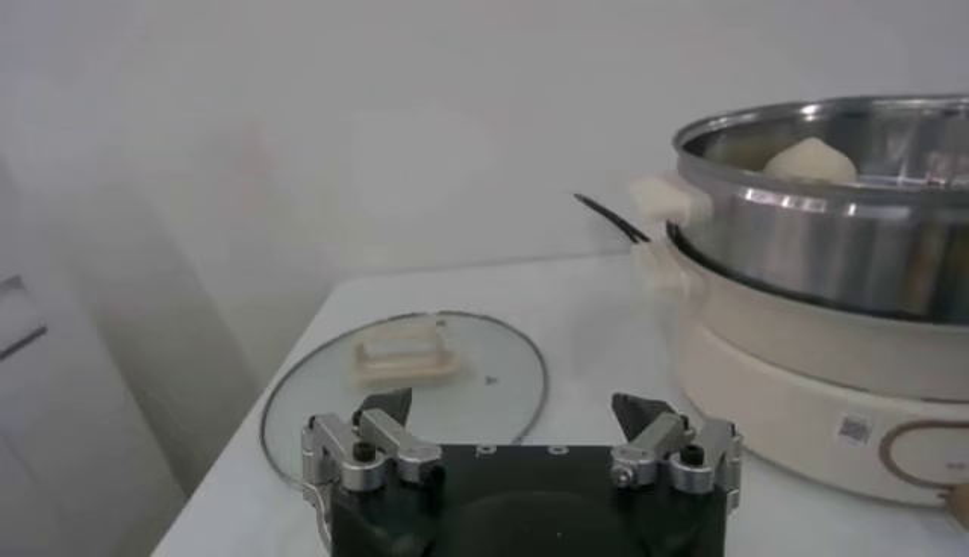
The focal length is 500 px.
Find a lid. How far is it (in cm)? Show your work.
Location: (470, 364)
Opposite edges: (262, 415), (544, 363)
Span in the image = √((544 − 262)² + (415 − 363)²) = 287 px
Actual span ≈ 28.5 cm
Depth = focal length × actual span / span in the image = 500 × 28.5 / 287 = 49.7 cm
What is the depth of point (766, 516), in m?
0.335
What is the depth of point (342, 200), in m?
0.698
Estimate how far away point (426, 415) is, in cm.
45.5
